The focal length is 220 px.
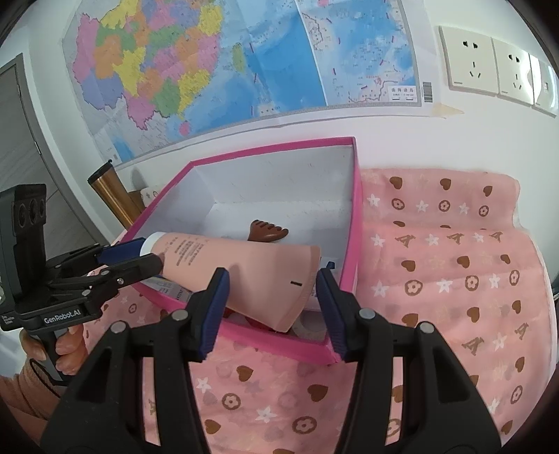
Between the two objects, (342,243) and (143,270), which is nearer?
(143,270)

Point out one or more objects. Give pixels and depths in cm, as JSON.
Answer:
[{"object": "copper cylinder", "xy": [112, 196], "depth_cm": 44.0}, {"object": "pink patterned cloth", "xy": [437, 279], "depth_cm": 18.0}, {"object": "box", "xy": [273, 148], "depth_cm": 29.8}]

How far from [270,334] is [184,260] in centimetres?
8.4

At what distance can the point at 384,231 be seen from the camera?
263mm

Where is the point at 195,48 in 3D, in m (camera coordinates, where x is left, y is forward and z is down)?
(0.120, 0.249, -0.274)

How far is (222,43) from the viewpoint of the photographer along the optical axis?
0.766 feet

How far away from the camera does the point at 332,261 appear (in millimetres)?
241

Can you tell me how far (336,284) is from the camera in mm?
97

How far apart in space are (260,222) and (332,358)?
234mm

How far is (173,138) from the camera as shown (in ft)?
1.32

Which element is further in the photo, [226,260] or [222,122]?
[222,122]

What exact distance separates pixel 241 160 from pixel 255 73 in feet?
0.46

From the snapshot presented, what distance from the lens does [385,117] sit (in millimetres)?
234

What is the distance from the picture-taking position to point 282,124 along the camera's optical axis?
0.995ft

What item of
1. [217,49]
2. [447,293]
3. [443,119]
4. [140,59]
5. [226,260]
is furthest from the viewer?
[140,59]

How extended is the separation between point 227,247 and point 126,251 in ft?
0.40

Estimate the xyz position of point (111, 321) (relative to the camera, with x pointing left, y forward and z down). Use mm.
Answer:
(285, 275, 183)

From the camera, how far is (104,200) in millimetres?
437
